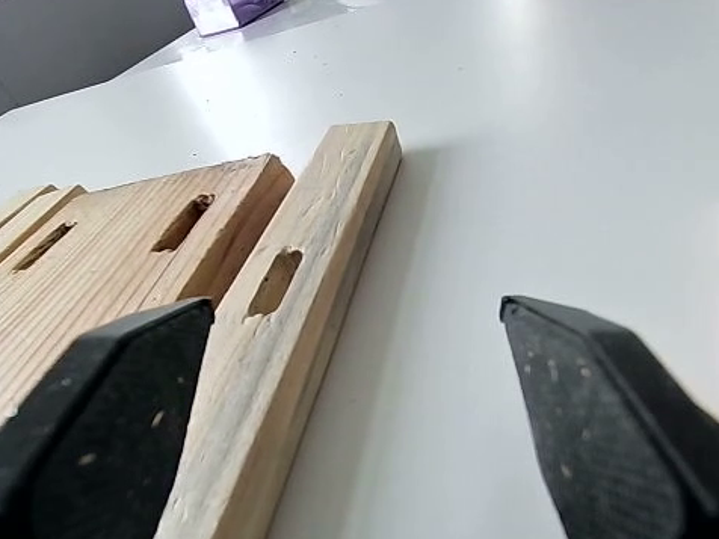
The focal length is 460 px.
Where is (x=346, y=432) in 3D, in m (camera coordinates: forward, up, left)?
(0.122, -0.044, 0.003)

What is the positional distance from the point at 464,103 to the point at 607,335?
205 millimetres

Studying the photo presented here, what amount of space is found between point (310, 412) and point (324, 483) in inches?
0.88

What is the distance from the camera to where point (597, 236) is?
144mm

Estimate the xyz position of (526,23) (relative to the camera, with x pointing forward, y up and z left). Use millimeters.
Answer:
(301, 160, -109)

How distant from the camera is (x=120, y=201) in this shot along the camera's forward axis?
23.7cm

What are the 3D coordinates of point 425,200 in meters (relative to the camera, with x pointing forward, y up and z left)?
(0.191, 0.029, -0.027)

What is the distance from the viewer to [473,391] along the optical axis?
11.8 centimetres

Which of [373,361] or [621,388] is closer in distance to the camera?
[621,388]

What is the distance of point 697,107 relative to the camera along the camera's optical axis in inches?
6.88

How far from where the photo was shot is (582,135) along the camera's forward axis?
188 millimetres

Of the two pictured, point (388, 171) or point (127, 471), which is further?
point (388, 171)

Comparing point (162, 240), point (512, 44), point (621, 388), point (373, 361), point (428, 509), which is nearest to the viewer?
point (621, 388)

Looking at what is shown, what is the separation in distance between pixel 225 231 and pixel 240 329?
5.6 cm

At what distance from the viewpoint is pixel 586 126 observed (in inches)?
7.52

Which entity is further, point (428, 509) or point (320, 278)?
point (320, 278)

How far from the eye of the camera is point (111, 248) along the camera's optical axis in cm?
19.8

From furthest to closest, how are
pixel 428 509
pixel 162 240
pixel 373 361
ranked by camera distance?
1. pixel 162 240
2. pixel 373 361
3. pixel 428 509

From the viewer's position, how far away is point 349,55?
14.98 inches

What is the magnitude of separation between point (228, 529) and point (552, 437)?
0.228 ft

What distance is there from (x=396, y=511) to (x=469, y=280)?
7.4 centimetres

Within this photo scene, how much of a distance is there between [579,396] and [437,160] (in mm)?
159

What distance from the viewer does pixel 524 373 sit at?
3.56 inches
